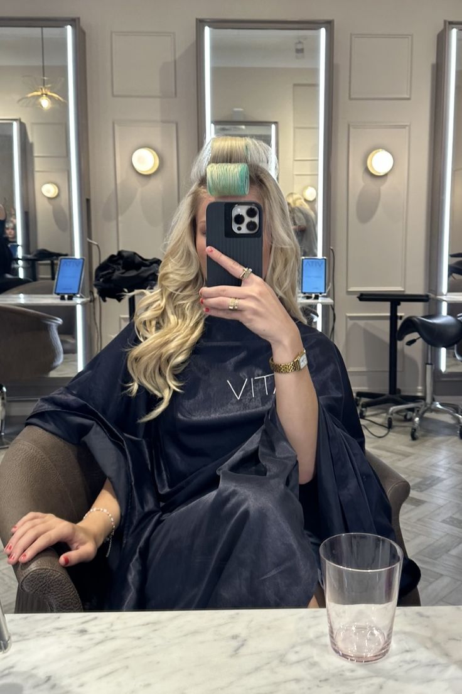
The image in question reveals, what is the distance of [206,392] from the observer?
4.34 ft

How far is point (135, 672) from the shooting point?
0.61m

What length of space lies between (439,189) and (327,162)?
76cm

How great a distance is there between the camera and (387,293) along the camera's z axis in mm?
4133

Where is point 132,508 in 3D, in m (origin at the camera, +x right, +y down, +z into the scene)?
(-0.19, 0.31, 1.24)

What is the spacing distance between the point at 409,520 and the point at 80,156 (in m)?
2.89

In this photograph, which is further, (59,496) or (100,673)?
(59,496)

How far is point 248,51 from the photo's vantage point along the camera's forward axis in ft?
13.6

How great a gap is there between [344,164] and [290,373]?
11.5 feet

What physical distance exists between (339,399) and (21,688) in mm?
862

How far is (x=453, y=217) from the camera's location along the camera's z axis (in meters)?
4.27

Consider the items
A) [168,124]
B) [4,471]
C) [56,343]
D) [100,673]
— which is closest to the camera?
[100,673]

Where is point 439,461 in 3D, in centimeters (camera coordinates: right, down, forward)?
(103, 57, 321)

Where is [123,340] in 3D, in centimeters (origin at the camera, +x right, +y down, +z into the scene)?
(-23, -1, 140)

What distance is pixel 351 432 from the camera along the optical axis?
4.44 feet

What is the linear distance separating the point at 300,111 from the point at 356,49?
54 cm

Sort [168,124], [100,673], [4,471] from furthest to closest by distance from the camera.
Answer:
[168,124]
[4,471]
[100,673]

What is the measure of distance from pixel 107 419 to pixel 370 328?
3.37 metres

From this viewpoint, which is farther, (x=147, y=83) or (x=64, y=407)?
(x=147, y=83)

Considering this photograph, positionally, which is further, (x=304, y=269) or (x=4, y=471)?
(x=304, y=269)

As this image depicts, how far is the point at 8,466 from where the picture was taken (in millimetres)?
1172

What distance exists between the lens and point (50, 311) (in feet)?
13.8

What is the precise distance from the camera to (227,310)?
3.39 feet
